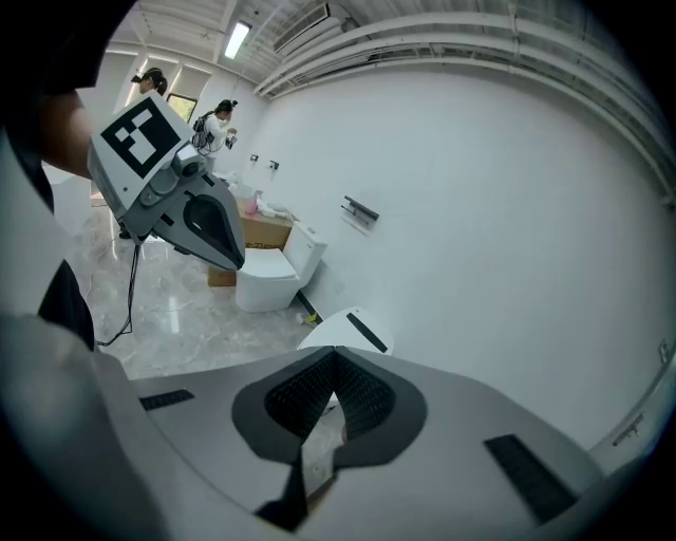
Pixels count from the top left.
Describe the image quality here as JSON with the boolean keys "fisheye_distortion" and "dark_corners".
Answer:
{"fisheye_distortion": true, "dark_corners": true}
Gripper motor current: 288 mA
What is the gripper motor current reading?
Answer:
288 mA
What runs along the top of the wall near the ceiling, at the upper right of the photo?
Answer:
White pipes
Estimate the distance from the camera to the spot at pixel (x=236, y=225). Answer in centimetres. Round it.
Answer:
17
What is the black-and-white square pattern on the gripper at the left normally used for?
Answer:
Tracking position with a camera
